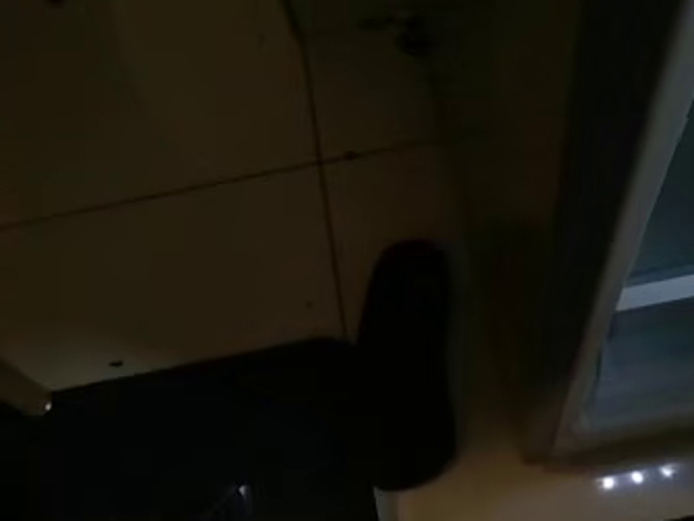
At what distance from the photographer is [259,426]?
2.191 feet

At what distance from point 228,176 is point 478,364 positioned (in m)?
0.29

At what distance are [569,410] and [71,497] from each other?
0.41m

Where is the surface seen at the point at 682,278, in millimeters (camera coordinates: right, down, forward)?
(157, 8, 383)

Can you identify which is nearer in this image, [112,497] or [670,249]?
[670,249]

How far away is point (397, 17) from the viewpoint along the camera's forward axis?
2.610 feet

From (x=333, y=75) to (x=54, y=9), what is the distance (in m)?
0.31

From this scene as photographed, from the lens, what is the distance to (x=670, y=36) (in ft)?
0.56

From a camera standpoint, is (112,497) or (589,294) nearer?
(589,294)

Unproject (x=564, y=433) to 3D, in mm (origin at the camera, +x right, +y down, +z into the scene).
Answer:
(144, 115, 538)

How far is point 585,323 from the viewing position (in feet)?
1.07

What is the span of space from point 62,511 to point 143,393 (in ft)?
0.36

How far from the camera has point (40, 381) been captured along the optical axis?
0.72m

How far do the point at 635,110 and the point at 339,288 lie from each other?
0.52 metres

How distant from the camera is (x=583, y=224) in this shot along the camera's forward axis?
252 mm

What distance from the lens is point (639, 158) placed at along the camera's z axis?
0.21 m

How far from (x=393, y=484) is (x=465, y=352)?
0.12 meters

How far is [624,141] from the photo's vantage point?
0.683 ft

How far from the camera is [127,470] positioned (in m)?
0.67

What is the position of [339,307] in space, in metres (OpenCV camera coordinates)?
(-0.006, 0.040, 0.700)

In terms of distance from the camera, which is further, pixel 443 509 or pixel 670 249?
pixel 443 509
